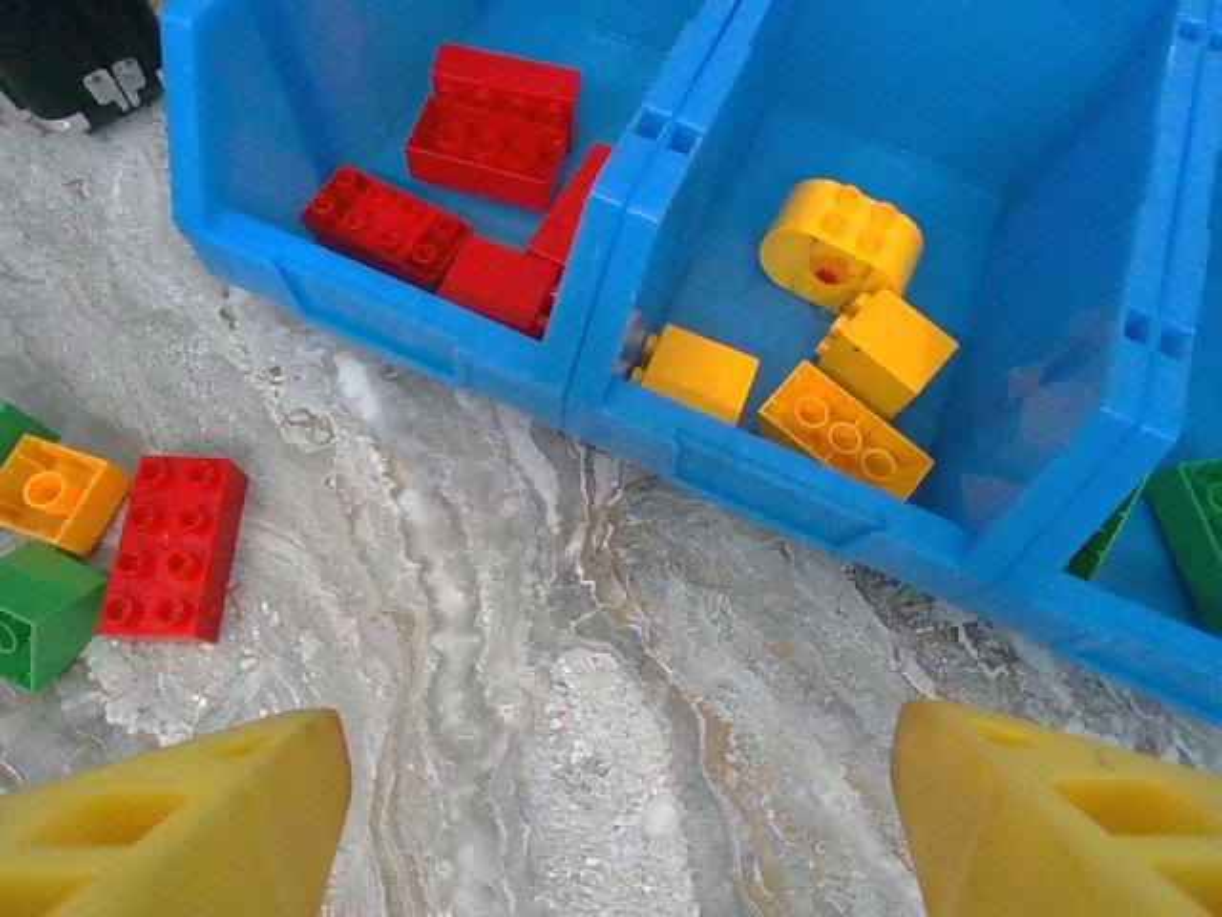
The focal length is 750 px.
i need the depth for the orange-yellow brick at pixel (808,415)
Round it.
~30 centimeters
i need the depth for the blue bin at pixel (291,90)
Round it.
~27 centimeters
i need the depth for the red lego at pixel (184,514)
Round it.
~26 centimeters
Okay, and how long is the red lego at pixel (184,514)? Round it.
~6 centimeters
